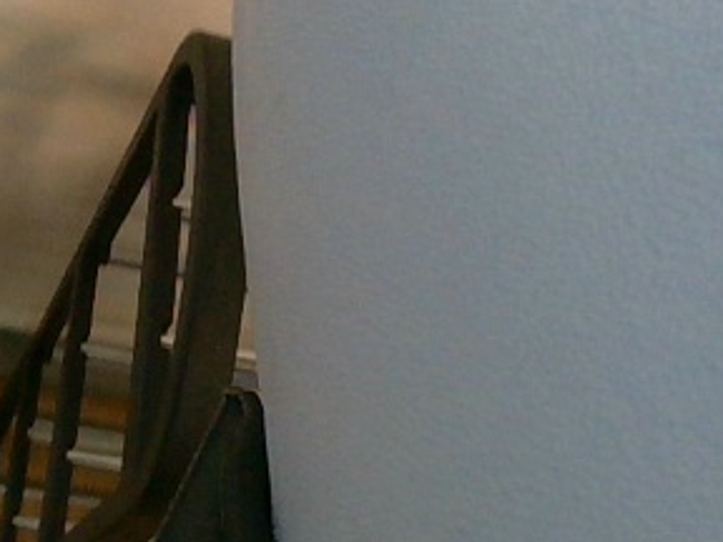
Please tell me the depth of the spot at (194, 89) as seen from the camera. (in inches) I'd estimate 14.6 in.
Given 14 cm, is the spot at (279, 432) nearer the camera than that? Yes
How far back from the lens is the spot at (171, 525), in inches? It's roughly 2.9 in from the lens.
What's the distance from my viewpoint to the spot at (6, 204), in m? Roughly 0.573 m.
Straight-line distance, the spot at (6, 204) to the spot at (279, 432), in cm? ~53.5 cm
